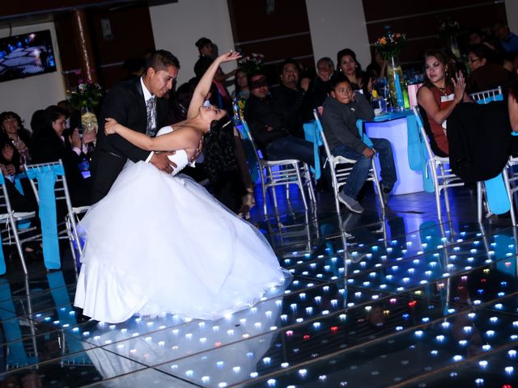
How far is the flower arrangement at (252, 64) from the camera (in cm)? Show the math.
Opposite edges: (238, 63), (264, 63)
Actual size ≈ 31.6 cm
Size in pixels = 264 − 238 = 26 px
Focal length ≈ 780 px
Distance = focal length × actual size ÷ size in pixels = 780 × 31.6 ÷ 26 = 948.0 cm
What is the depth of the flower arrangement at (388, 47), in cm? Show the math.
Opposite edges: (378, 53), (404, 34)
Actual size ≈ 29.7 cm
Size in pixels = √((404 − 378)² + (53 − 34)²) = 32 px
Distance = focal length × actual size ÷ size in pixels = 780 × 29.7 ÷ 32 = 723.9 cm
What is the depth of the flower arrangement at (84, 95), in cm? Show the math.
Opposite edges: (69, 95), (104, 95)
Actual size ≈ 34.0 cm
Size in pixels = 104 − 69 = 35 px
Distance = focal length × actual size ÷ size in pixels = 780 × 34.0 ÷ 35 = 757.7 cm
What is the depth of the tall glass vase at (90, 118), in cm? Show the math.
Opposite edges: (88, 107), (88, 132)
Actual size ≈ 23.7 cm
Size in pixels = 132 − 107 = 25 px
Distance = focal length × actual size ÷ size in pixels = 780 × 23.7 ÷ 25 = 739.4 cm
